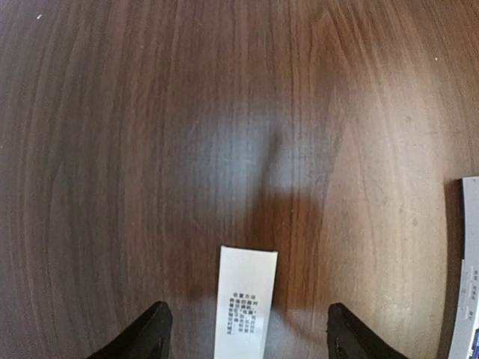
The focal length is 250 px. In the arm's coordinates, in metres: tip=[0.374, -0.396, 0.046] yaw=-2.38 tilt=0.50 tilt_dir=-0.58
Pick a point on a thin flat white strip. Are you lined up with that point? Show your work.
Thin flat white strip: at (247, 303)
Where the gripper would land: (255, 292)
Gap right in the image: about -0.004 m
Gap up in the image: about -0.007 m
Image right, in the arm's axes = (cos(yaw), sin(yaw)) = (cos(-2.38), sin(-2.38)) = (-0.724, -0.690)
Image up, in the arm's axes = (-sin(yaw), cos(yaw)) = (0.690, -0.724)
Move = gap right * image right + gap up * image up = -0.004 * (-0.724, -0.690) + (-0.007) * (0.690, -0.724) = (-0.002, 0.008) m
Target = tip + move = (0.374, -0.396) + (-0.002, 0.008) = (0.372, -0.388) m
Distance to move = sqrt((-0.002)^2 + 0.008^2) = 0.008 m
Lined up (within 0.02 m)? 0.008 < 0.02, so yes
